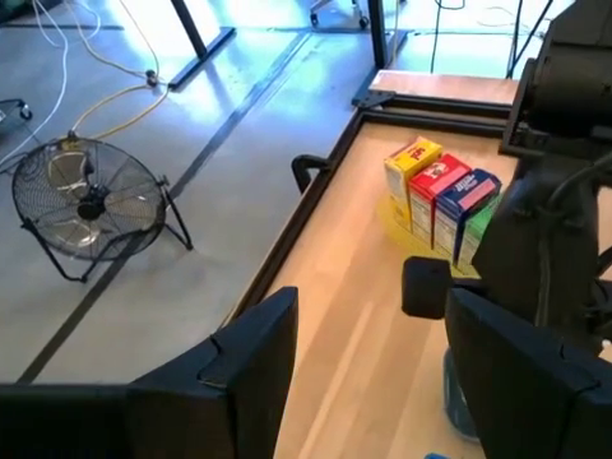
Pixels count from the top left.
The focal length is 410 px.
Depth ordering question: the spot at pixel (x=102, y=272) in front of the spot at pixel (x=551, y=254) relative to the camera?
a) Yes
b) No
b)

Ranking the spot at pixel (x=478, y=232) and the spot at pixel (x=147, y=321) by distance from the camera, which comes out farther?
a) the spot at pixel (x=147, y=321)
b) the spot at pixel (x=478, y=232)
a)

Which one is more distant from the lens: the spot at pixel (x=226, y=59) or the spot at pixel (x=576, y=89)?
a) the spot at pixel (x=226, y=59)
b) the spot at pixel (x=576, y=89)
a)

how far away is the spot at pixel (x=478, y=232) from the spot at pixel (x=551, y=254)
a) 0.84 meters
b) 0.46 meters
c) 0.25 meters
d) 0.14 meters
c)

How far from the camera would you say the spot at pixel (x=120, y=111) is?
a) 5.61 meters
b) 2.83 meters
b)

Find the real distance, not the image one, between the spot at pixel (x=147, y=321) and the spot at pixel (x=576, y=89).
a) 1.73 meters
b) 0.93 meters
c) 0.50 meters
a)

